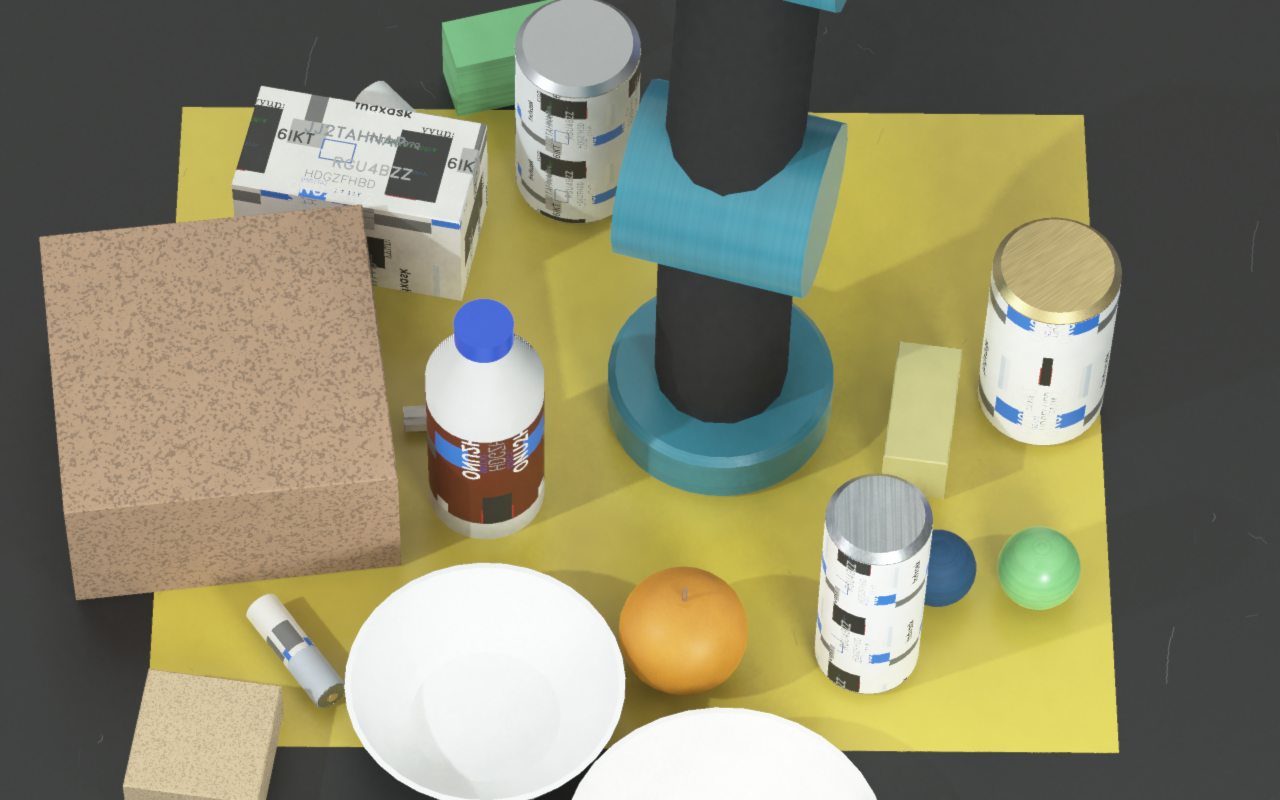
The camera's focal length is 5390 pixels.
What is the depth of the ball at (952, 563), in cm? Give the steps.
True size ≈ 3.6 cm
Opposite edges: (948, 604), (956, 534)
Size in pixels = √((956 − 948)² + (604 − 534)²) = 70 px
Depth = focal length × true size ÷ size in pixels = 5390 × 3.6 ÷ 70 = 277.2 cm
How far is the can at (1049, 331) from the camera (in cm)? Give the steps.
True size ≈ 6.4 cm
Opposite edges: (986, 322), (1111, 340)
Size in pixels = √((1111 − 986)² + (340 − 322)²) = 126 px
Depth = focal length × true size ÷ size in pixels = 5390 × 6.4 ÷ 126 = 273.8 cm
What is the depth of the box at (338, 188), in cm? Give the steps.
True size ≈ 13.8 cm
Opposite edges: (235, 171), (484, 214)
Size in pixels = √((484 − 235)² + (214 − 171)²) = 253 px
Depth = focal length × true size ÷ size in pixels = 5390 × 13.8 ÷ 253 = 294.0 cm
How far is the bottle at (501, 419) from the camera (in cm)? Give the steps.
True size ≈ 5.9 cm
Opposite edges: (426, 419), (543, 419)
Size in pixels = 543 − 426 = 117 px
Depth = focal length × true size ÷ size in pixels = 5390 × 5.9 ÷ 117 = 271.8 cm
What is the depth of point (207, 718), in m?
2.699
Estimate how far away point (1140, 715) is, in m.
2.741
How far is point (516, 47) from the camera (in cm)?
282.0
